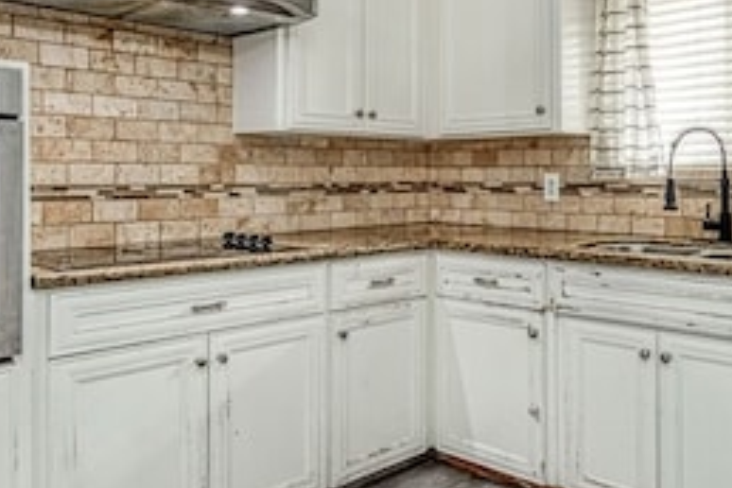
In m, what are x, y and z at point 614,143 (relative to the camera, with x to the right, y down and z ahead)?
(1.08, -0.44, 3.18)

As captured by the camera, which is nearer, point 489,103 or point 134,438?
point 134,438

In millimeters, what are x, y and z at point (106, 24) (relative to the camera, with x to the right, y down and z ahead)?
(-921, -814, 2951)

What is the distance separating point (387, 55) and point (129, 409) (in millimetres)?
1851

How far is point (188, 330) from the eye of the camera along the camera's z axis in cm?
254

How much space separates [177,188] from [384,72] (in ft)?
3.33

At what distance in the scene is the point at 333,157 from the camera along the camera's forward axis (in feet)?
12.3

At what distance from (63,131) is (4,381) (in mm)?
997

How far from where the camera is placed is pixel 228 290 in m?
2.62

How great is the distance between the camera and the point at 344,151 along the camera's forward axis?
3.77 metres

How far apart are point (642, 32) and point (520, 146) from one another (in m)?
0.82

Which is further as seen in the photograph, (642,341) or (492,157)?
(492,157)

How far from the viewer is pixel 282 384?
109 inches

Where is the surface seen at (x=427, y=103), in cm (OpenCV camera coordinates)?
(31, -67, 361)

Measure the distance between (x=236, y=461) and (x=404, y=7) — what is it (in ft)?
6.76

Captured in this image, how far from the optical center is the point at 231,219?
11.1 ft

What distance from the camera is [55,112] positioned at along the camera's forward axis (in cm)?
284

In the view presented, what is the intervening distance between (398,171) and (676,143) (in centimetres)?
151

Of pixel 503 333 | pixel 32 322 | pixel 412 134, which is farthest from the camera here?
pixel 412 134

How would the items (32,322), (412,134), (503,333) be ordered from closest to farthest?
1. (32,322)
2. (503,333)
3. (412,134)

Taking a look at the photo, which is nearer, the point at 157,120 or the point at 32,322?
the point at 32,322

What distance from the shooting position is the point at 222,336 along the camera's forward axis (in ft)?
8.59

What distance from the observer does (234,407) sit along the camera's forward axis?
8.73 feet
